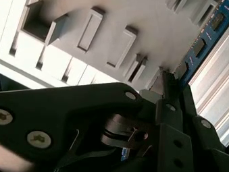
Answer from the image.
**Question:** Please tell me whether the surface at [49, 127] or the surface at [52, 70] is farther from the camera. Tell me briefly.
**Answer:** That would be the surface at [52, 70].

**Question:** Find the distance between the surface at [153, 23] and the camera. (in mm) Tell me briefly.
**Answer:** Looks like 345 mm.

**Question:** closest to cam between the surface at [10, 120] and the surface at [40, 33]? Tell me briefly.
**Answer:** The surface at [10, 120] is closer to the camera.

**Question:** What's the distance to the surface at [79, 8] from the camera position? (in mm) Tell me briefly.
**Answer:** Its depth is about 353 mm.

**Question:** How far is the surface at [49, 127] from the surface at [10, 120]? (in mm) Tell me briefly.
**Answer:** Roughly 11 mm.

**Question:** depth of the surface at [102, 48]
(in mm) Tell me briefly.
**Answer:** Somewhere near 370 mm.

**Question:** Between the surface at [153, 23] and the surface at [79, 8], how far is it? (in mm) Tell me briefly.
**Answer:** The distance is about 93 mm.

